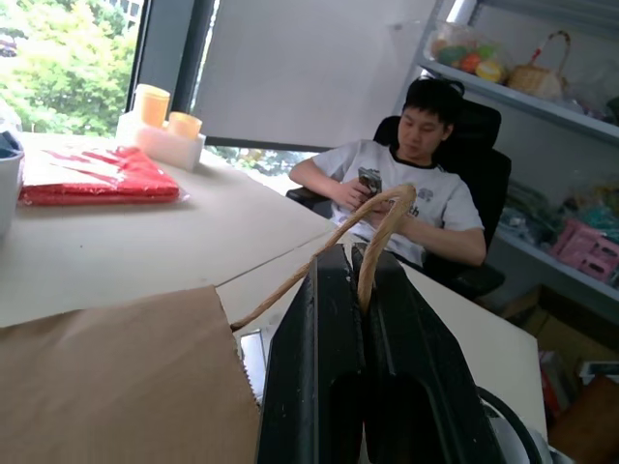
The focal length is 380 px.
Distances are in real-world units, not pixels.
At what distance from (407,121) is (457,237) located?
351mm

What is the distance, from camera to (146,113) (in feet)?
2.324

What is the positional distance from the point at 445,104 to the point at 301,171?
17.79 inches

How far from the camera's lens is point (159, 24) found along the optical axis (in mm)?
919

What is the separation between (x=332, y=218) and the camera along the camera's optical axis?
111.3 cm

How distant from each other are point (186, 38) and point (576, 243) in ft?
4.594

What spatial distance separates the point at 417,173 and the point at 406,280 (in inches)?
43.29

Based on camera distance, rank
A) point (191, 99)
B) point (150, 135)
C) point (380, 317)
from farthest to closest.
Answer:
point (191, 99)
point (150, 135)
point (380, 317)

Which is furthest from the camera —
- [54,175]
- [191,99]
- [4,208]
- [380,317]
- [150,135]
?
[191,99]

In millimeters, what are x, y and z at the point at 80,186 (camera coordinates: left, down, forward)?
(299, -61, 489)

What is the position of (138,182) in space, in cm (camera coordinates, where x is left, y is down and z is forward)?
(25.5, -7.5, 56.1)

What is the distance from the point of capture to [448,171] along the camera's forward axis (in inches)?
45.98

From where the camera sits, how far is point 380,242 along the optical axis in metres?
0.079

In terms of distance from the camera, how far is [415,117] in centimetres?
104.7

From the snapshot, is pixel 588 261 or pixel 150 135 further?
pixel 588 261

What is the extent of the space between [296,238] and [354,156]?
1.910 ft

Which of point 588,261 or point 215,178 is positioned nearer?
point 215,178

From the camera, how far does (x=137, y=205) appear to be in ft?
1.829

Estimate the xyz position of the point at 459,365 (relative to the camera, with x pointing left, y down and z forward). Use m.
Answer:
(-0.024, 0.022, 0.063)

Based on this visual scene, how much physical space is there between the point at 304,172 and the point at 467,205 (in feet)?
1.594

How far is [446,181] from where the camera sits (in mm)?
1110

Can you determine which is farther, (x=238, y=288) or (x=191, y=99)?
(x=191, y=99)

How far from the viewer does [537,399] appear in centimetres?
49.6
